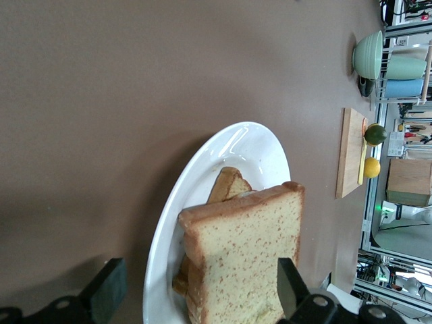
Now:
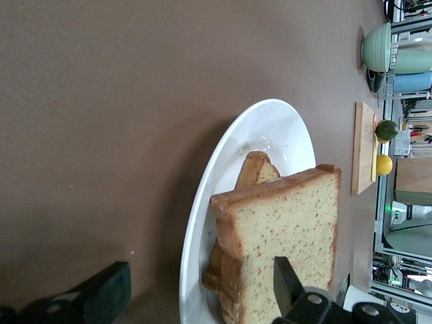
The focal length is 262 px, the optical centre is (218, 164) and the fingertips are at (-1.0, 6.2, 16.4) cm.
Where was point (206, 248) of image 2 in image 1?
[177, 255]
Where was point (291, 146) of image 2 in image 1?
[265, 160]
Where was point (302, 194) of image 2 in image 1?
[264, 211]
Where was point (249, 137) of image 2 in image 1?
[222, 154]
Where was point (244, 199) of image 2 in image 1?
[207, 217]
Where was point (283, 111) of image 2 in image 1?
[256, 130]
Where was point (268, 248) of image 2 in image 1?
[230, 259]
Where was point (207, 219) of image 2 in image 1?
[176, 231]
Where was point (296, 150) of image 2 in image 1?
[270, 164]
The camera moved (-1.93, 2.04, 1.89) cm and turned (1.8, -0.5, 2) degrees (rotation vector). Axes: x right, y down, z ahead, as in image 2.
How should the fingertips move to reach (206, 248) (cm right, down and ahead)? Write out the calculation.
In image 1: (177, 255)
Lens distortion: small
Without the rotation = (177, 255) rotated by (-1.8, 0.5, -2) degrees = (182, 266)
Shift in x = 182 - 206 = -24 px
Pixels from centre = 182 - 218 = -36 px
Depth = (focal length × move right - pixels from centre × move ahead) / shift = (262 × (-1.93) - (-36) × 1.89) / (-24) = (-505.66 - (-68.04)) / (-24) = -437.62 / (-24) = 18.2 cm
Right of the camera = (x - centre x) × depth / focal length = (206 - 218) × 18.2 / 262 = -0.8 cm
Down from the camera = (y - centre y) × depth / focal length = (248 - 164) × 18.2 / 262 = 5.8 cm
From the fingertips = (right, down, depth) - fingertips = (-0.8, 5.8, 18.2) - (-1.0, 6.2, 16.4) = (0.2, -0.4, 1.8) cm
Would closing now pinch that exact spot? no
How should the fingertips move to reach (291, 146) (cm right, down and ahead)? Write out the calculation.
In image 1: (265, 160)
Lens distortion: small
Without the rotation = (265, 160) rotated by (-1.8, 0.5, -2) degrees = (267, 167)
Shift in x = 267 - 291 = -24 px
Pixels from centre = 267 - 218 = 49 px
Depth = (focal length × move right - pixels from centre × move ahead) / shift = (262 × (-1.93) - 49 × 1.89) / (-24) = (-505.66 - 92.61) / (-24) = -598.27 / (-24) = 24.9 cm
Right of the camera = (x - centre x) × depth / focal length = (291 - 218) × 24.9 / 262 = 6.9 cm
Down from the camera = (y - centre y) × depth / focal length = (146 - 164) × 24.9 / 262 = -1.7 cm
From the fingertips = (right, down, depth) - fingertips = (6.9, -1.7, 24.9) - (-1.0, 6.2, 16.4) = (7.9, -7.9, 8.5) cm
Would closing now pinch that exact spot? no
